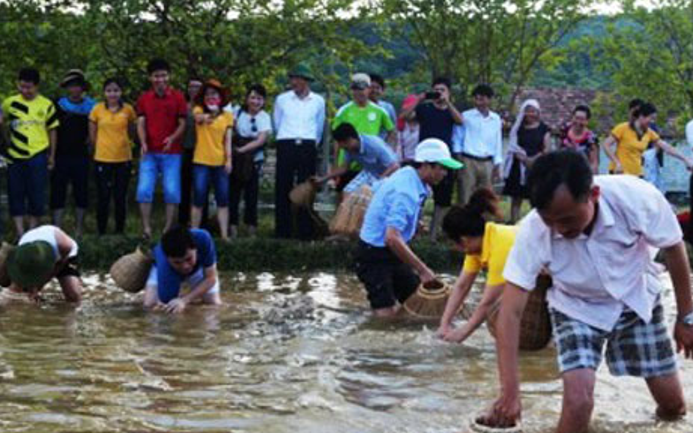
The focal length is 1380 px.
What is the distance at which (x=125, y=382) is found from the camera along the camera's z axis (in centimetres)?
827

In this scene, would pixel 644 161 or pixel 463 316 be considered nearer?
pixel 463 316

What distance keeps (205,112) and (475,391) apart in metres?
8.19

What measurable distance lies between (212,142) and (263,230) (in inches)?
86.2

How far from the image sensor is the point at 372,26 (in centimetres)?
1929

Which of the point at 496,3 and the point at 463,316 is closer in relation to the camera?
the point at 463,316

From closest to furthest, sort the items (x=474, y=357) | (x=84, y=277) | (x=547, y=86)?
(x=474, y=357), (x=84, y=277), (x=547, y=86)

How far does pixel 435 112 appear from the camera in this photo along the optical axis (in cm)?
1658

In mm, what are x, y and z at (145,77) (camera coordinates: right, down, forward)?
(-2622, -1816, 18247)

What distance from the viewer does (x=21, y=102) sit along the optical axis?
1550cm

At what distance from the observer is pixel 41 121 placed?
15.5 m

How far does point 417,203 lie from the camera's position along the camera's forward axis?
11.3 m

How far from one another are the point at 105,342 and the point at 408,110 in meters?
8.12

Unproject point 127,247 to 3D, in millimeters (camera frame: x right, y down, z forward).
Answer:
(-2379, 335, 15204)

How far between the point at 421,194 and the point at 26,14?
818 centimetres

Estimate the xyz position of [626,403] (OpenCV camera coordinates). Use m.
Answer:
(1.61, 1.08, 7.87)

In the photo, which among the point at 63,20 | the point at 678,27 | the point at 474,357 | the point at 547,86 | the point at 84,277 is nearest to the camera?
the point at 474,357

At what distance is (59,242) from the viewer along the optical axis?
12.1 metres

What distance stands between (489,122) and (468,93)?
3.38 meters

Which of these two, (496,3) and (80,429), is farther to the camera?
(496,3)

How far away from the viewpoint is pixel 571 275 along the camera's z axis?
6.65 metres

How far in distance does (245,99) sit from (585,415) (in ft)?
39.2

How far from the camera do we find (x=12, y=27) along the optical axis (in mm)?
17190
